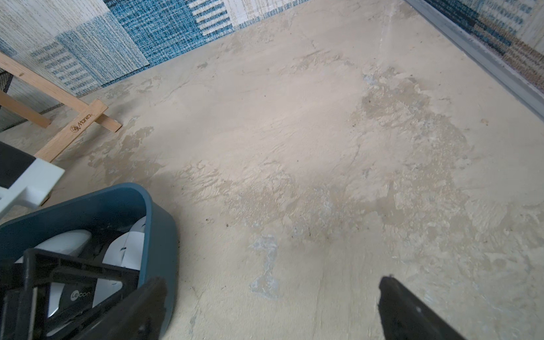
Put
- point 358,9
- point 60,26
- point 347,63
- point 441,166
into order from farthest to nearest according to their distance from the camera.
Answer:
1. point 60,26
2. point 358,9
3. point 347,63
4. point 441,166

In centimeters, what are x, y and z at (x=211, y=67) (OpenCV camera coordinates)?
(-11.8, -18.6, 42.7)

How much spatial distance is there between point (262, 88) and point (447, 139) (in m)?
0.257

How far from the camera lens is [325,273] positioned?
21.6 cm

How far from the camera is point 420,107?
27.1cm

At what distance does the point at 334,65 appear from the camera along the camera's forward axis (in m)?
0.342

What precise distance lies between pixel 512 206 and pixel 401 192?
8.9cm

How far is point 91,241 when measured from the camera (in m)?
0.270

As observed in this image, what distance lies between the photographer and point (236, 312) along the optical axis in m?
0.220

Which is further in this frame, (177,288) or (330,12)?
(330,12)

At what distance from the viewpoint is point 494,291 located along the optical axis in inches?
7.04

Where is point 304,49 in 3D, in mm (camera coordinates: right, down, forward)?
(56, -194, 378)

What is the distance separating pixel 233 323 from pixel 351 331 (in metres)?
0.108

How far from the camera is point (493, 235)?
0.641ft

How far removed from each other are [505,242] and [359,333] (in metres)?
0.145

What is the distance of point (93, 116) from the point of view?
363 mm

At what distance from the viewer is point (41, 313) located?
0.144 m

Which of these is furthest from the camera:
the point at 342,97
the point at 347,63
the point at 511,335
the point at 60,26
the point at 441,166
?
the point at 60,26

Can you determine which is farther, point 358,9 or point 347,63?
point 358,9

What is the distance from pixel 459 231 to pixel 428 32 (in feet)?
0.907

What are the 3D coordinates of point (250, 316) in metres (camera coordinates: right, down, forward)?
(-0.021, 0.130, 0.216)

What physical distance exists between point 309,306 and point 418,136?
208 millimetres

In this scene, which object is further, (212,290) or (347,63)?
(347,63)
